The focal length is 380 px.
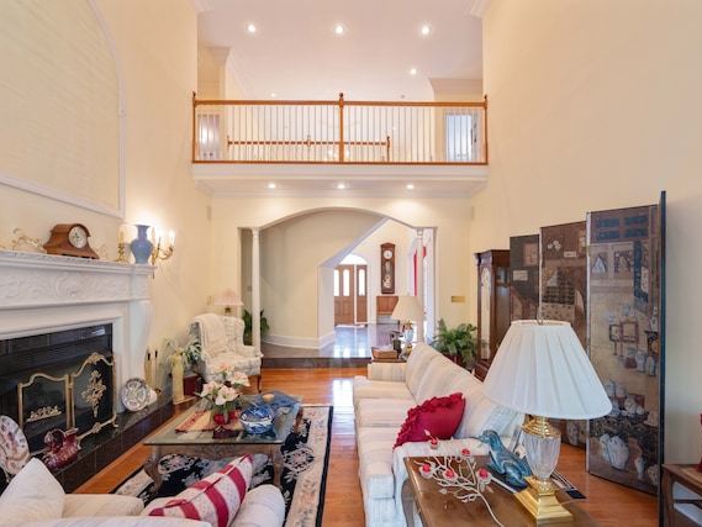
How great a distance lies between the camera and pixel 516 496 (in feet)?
5.02

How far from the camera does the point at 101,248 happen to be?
3.52 meters

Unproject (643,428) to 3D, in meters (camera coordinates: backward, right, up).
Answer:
(-2.56, 1.97, -1.12)

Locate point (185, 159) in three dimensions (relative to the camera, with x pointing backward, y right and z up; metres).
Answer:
(-5.38, -2.32, 1.46)

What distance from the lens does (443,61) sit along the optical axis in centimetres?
718

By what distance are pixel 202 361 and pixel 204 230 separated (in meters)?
2.18

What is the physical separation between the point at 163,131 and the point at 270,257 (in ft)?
11.4

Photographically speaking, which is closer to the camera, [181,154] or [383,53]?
[181,154]

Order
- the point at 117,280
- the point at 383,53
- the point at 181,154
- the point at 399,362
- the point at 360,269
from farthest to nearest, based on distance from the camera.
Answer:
1. the point at 360,269
2. the point at 383,53
3. the point at 181,154
4. the point at 399,362
5. the point at 117,280

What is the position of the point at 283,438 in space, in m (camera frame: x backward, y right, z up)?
(-2.78, -0.49, -1.27)

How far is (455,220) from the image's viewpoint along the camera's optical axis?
21.1ft

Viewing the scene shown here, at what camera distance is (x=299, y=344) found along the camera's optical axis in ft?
25.1

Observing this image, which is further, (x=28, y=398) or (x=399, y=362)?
(x=399, y=362)

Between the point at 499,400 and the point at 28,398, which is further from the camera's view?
the point at 28,398

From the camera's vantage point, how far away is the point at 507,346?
1.45 m

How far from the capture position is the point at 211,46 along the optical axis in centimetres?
676

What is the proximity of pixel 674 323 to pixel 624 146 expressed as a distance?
1.32 m

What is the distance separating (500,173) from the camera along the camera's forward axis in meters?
5.15

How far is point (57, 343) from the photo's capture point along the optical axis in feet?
10.0

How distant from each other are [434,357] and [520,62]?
3606 millimetres

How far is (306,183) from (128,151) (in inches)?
100

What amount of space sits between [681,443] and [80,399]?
446 cm

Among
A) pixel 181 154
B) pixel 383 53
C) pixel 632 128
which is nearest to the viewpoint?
pixel 632 128
